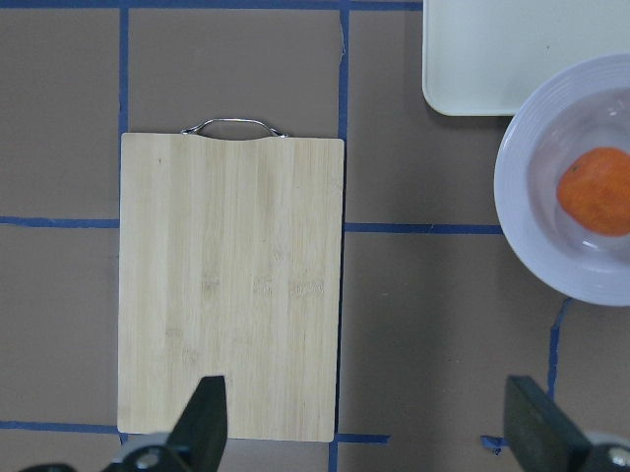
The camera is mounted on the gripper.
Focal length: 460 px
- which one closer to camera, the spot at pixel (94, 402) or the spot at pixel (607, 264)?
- Closer: the spot at pixel (607, 264)
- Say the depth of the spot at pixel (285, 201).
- The spot at pixel (285, 201) sits about 49.3 cm away.
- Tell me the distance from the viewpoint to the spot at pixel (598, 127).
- Its depth is about 40.5 cm.
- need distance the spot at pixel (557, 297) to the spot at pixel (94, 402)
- They're about 53.2 cm apart.
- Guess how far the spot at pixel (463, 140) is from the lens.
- Roughly 49.4 cm.
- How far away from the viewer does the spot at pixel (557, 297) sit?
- Maybe 49.6 cm.
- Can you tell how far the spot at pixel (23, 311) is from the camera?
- I'd estimate 51.7 cm.
